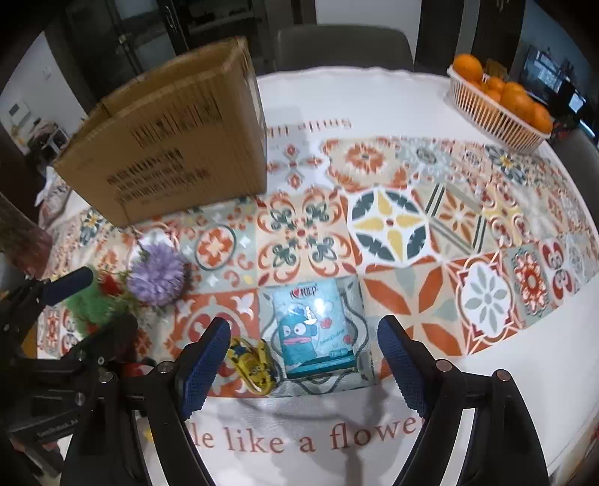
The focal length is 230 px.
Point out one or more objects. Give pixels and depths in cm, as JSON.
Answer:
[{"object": "small yellow toy", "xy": [255, 365], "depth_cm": 16.0}, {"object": "blue tissue pack", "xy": [313, 331], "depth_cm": 16.2}, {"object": "patterned tablecloth", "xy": [487, 209], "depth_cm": 22.1}]

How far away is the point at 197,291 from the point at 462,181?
13.60 inches

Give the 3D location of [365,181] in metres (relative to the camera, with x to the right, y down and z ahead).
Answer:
(0.072, -0.088, 0.249)

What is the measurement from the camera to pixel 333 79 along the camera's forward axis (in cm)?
37.3

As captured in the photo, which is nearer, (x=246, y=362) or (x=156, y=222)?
(x=246, y=362)

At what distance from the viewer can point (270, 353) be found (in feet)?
0.594

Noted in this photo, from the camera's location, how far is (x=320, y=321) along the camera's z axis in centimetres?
16.4

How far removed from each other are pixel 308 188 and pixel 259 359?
18.2cm

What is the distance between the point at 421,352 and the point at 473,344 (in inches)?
5.74

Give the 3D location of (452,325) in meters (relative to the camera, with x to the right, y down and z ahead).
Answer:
(0.139, 0.064, 0.176)

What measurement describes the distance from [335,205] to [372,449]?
242mm

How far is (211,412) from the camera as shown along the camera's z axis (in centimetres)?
16.4

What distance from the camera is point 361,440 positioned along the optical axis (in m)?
0.146

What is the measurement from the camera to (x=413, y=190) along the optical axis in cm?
23.9

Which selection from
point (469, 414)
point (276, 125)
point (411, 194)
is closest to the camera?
point (469, 414)

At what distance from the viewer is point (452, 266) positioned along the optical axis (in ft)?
0.653

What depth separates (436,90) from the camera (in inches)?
13.98

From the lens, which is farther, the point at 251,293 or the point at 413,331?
the point at 251,293
